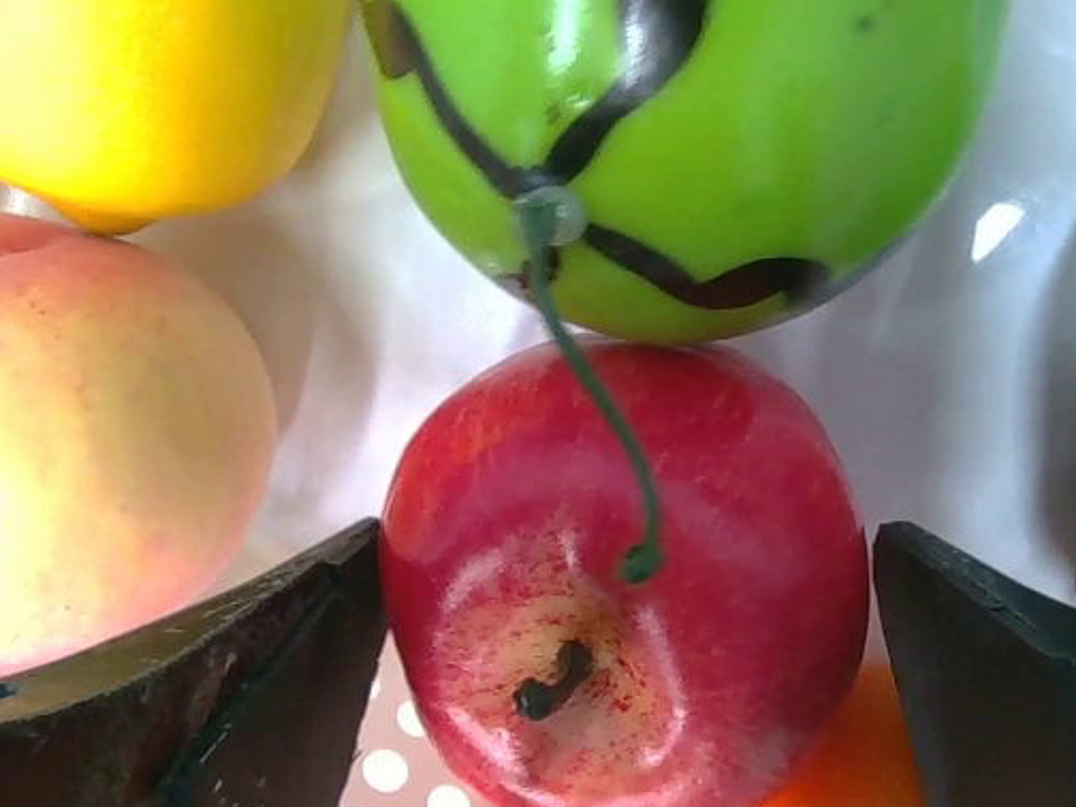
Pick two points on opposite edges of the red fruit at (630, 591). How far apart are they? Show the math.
Actual size ~ 7.0 cm
Edges: (388, 613), (867, 570)
Size in the image = sqrt((867 - 388)**2 + (613 - 570)**2) = 481 px
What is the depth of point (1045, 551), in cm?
17.2
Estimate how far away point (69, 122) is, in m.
0.117
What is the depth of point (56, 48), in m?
0.110
